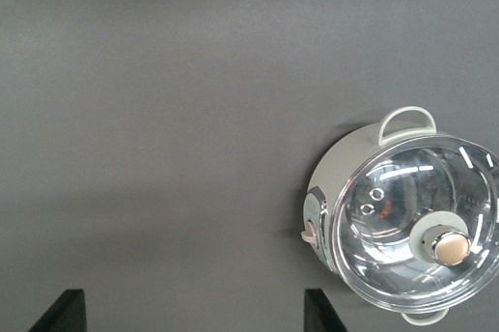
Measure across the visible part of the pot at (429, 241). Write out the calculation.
Actual span: about 23.9 cm
Opposite edges: (358, 293), (461, 139)
Span in the image = sqrt((461 - 358)^2 + (293 - 139)^2) = 185 px
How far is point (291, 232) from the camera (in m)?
0.62
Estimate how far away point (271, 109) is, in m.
0.57
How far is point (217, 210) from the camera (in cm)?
60.6
